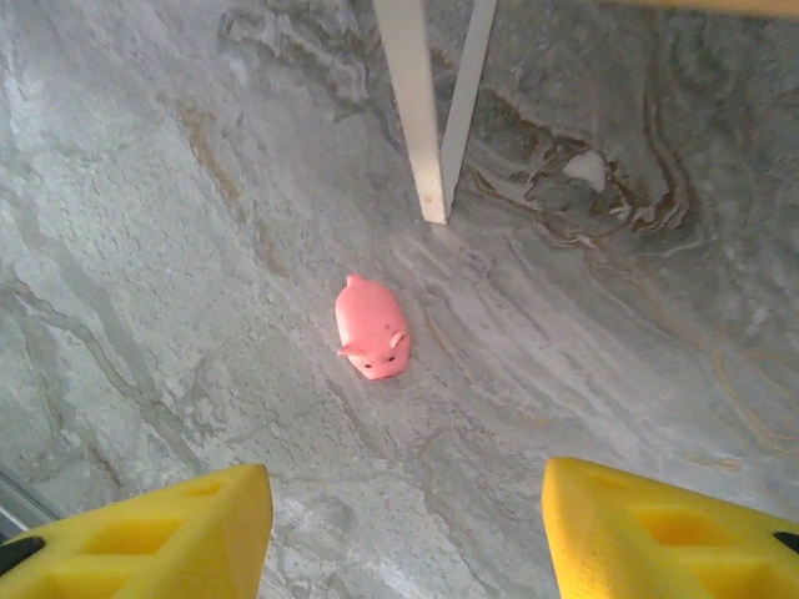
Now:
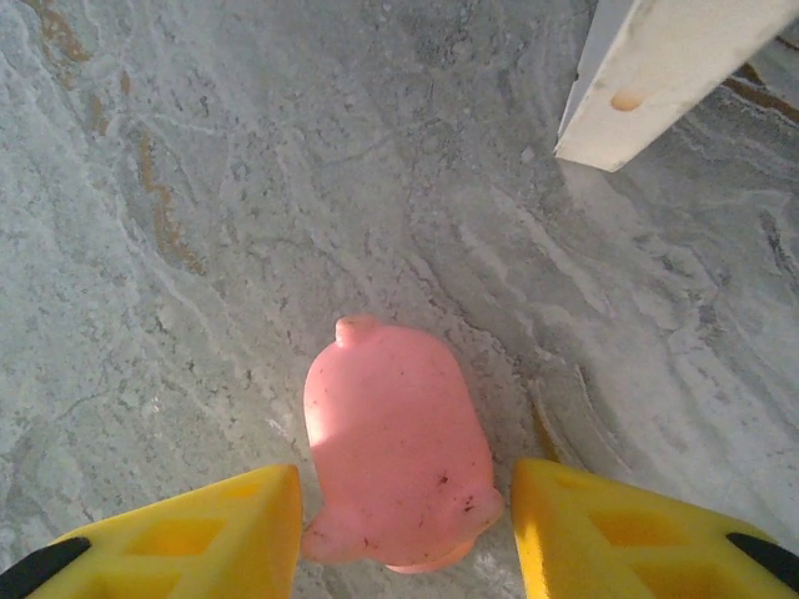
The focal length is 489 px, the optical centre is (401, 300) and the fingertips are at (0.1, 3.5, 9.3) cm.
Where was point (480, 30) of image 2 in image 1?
[395, 178]
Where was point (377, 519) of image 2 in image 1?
[363, 342]
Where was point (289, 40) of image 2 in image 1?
[323, 185]
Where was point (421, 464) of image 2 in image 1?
[379, 322]
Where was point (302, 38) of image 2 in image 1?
[328, 184]
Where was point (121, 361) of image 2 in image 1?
[250, 318]
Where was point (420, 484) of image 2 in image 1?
[379, 329]
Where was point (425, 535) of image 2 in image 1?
[381, 347]
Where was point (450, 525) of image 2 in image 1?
[391, 344]
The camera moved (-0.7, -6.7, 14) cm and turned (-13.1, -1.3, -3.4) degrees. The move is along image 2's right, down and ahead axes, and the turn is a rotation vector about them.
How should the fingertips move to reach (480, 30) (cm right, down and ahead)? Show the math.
In image 1: (395, 178)
Lens distortion: small
Without the rotation = (395, 178) rotated by (13.1, 1.3, 3.4) degrees = (418, 50)
Disparity in x = 418 − 480 = -62 px
Pixels from centre = 418 − 401 = 17 px
Depth = (focal length × move right − pixels from centre × move ahead) ÷ disparity = (489 × (-0.7) − 17 × 14) ÷ (-62) = (-342.3 − 238) ÷ (-62) = -580.3 ÷ (-62) = 9.4 cm
Right of the camera = (x − centre x) × depth ÷ focal length = (480 − 401) × 9.4 ÷ 489 = 1.5 cm
Down from the camera = (y − centre y) × depth ÷ focal length = (30 − 300) × 9.4 ÷ 489 = -5.2 cm
Offset = (right, down, depth) − fingertips = (1.5, -5.2, 9.4) − (0.1, 3.5, 9.3) = (1.4, -8.7, 0.1) cm
Between the fingers? no
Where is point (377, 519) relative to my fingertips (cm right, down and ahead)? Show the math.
In image 1: (363, 342)
Lens distortion: small
Without the rotation = (363, 342) rotated by (13.1, 1.3, 3.4) degrees = (375, 228)
Disparity in y = 228 − 519 = -291 px
Pixels from centre = 228 − 300 = -72 px
Depth = (focal length × move down − pixels from centre × move ahead) ÷ disparity = (489 × (-6.7) − (-72) × 14) ÷ (-291) = (-3276.3 − (-1008)) ÷ (-291) = -2268.3 ÷ (-291) = 7.8 cm
Right of the camera = (x − centre x) × depth ÷ focal length = (377 − 401) × 7.8 ÷ 489 = -0.4 cm
Down from the camera = (y − centre y) × depth ÷ focal length = (519 − 300) × 7.8 ÷ 489 = 3.5 cm
Offset = (right, down, depth) − fingertips = (-0.4, 3.5, 7.8) − (0.1, 3.5, 9.3) = (-0.5, 0.0, -1.5) cm
Between the fingers? yes
